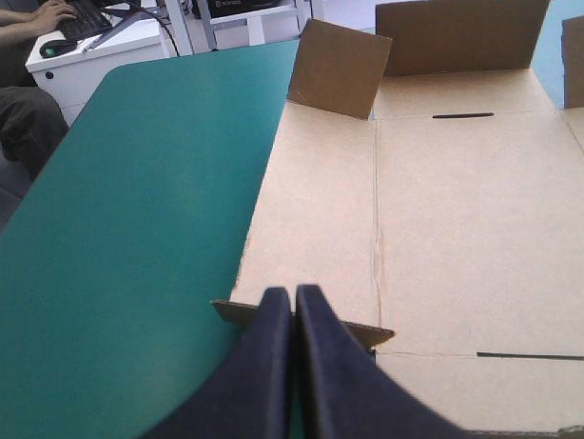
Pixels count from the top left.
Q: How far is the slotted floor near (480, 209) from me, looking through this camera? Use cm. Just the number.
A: 32.9
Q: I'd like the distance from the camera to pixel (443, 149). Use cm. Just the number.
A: 38.6
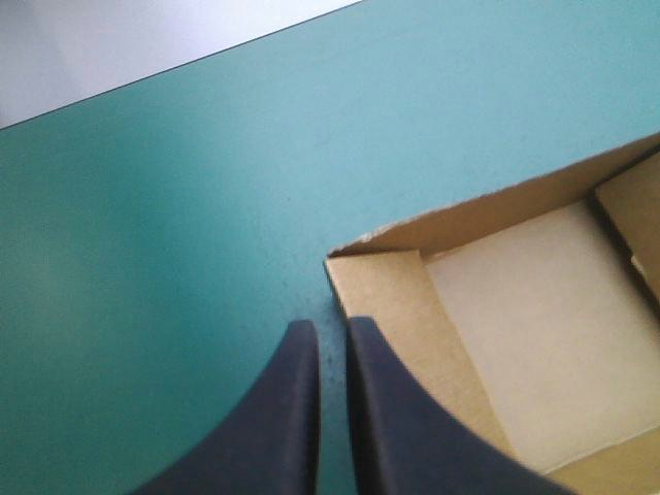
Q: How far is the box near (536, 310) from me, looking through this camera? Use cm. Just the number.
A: 37.1
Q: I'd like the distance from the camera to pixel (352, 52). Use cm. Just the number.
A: 46.9
